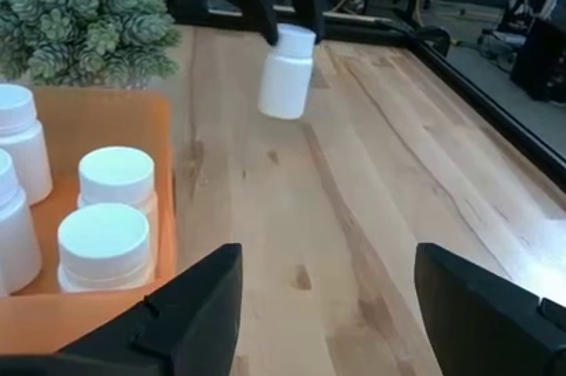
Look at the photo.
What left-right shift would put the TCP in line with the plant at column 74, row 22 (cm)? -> 16.7 centimetres left
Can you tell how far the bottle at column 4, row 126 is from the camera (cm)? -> about 25.9 centimetres
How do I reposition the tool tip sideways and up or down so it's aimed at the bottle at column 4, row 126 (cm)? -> 18.1 centimetres left, 0.0 centimetres up
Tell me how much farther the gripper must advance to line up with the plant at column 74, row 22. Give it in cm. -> about 24.0 centimetres
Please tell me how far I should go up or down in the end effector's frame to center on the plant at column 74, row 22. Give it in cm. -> 5.8 centimetres up
